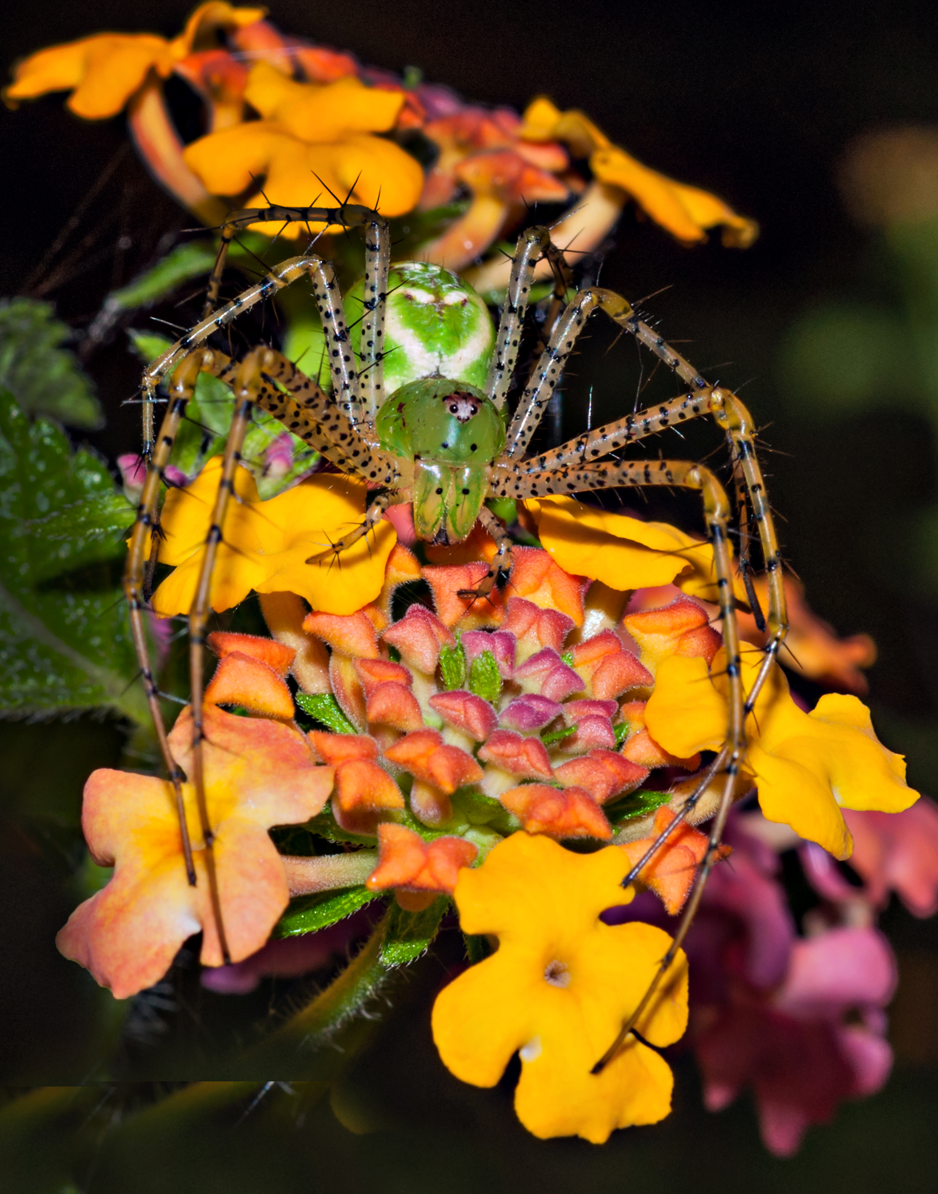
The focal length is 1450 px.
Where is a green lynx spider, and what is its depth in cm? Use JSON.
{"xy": [452, 455], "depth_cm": 6.5}
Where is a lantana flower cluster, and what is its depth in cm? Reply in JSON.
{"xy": [470, 777], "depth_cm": 5.2}
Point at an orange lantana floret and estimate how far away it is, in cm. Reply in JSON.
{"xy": [155, 861], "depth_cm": 5.0}
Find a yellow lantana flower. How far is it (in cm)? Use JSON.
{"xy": [560, 990], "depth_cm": 5.1}
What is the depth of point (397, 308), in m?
0.071
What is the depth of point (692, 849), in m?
0.054
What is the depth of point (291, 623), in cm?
6.0
